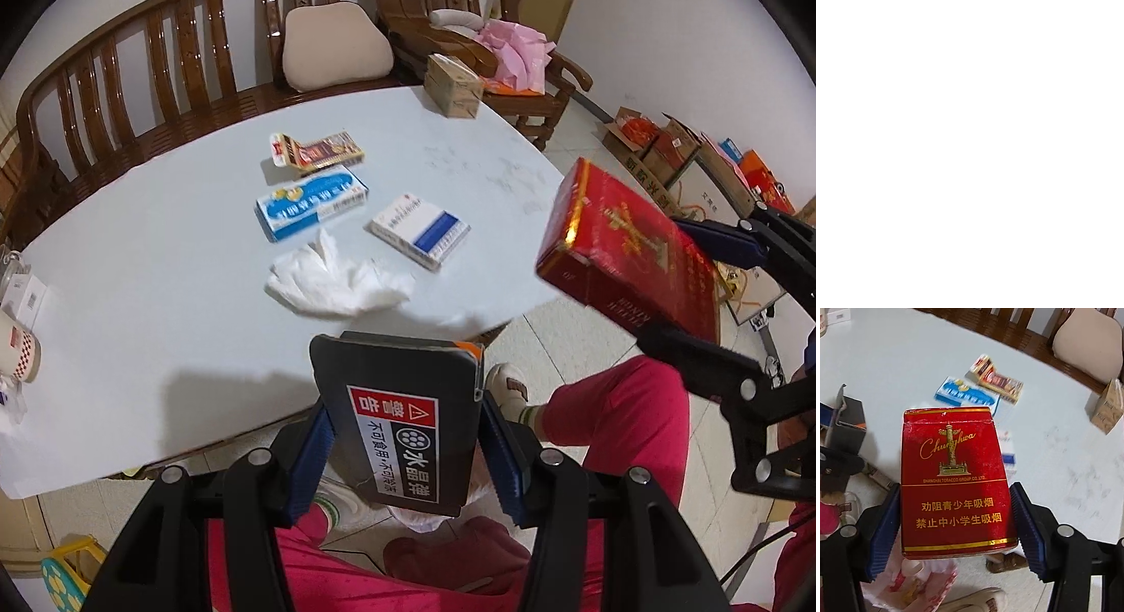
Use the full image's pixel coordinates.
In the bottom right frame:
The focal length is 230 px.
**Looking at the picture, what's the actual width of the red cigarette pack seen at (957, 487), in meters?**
0.053 m

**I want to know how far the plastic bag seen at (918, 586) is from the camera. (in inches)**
23.3 in

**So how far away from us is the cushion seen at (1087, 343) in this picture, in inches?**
38.7 in

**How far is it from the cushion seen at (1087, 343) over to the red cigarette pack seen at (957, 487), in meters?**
1.208 m

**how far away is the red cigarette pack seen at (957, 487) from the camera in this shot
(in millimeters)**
109 mm

